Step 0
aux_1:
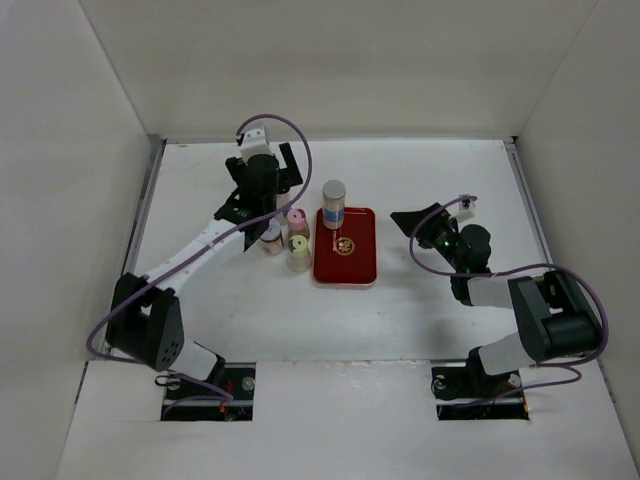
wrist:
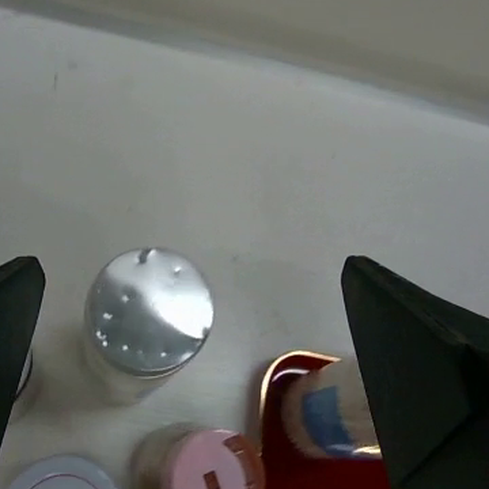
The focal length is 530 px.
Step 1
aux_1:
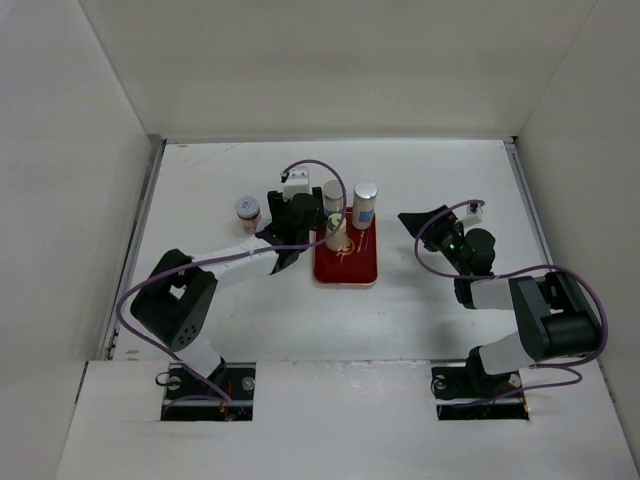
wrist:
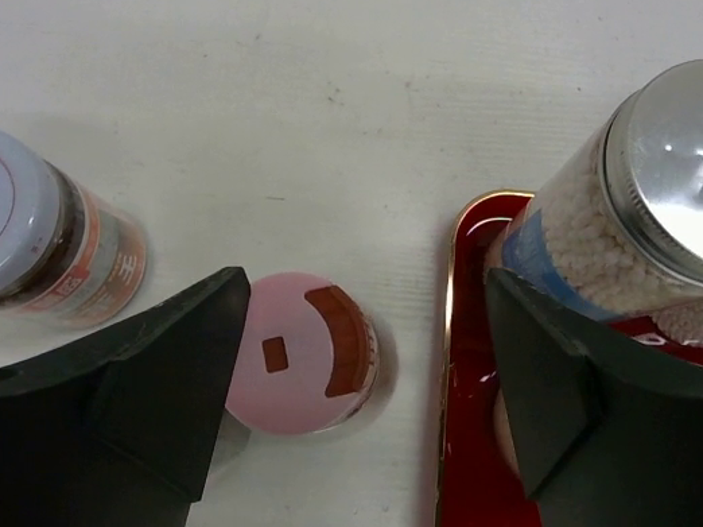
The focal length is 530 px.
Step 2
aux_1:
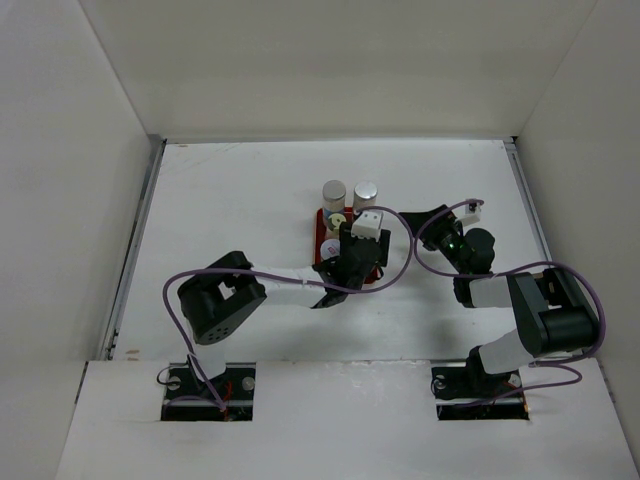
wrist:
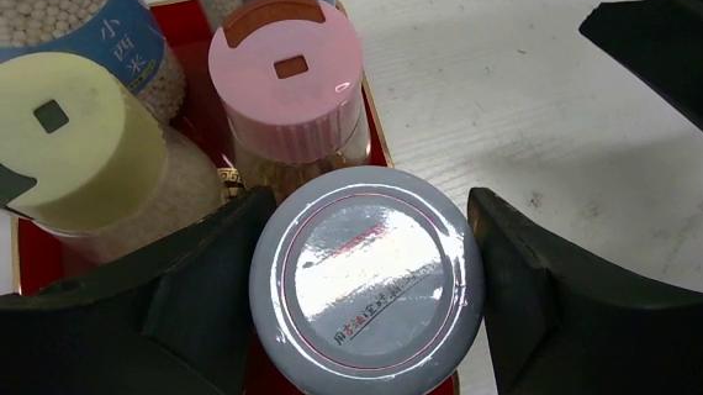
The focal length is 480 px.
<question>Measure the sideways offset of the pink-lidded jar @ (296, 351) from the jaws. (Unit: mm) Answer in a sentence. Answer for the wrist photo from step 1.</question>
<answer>Relative to the jaws, the side-to-side position of the pink-lidded jar @ (296, 351) is 19 mm left.</answer>
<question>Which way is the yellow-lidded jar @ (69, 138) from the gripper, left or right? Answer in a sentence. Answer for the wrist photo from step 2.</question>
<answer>The side of the gripper that the yellow-lidded jar @ (69, 138) is on is the left.</answer>
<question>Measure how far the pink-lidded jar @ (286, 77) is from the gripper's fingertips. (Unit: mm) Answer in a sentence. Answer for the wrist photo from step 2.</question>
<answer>The pink-lidded jar @ (286, 77) sits 45 mm from the gripper's fingertips.</answer>
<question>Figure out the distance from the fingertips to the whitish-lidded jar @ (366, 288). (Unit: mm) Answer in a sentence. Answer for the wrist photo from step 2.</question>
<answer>The Euclidean distance from the gripper fingertips to the whitish-lidded jar @ (366, 288) is 35 mm.</answer>
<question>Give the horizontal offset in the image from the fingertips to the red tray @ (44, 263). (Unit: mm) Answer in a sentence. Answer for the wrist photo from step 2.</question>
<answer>Taken left-right from the claw, the red tray @ (44, 263) is located 145 mm left.</answer>
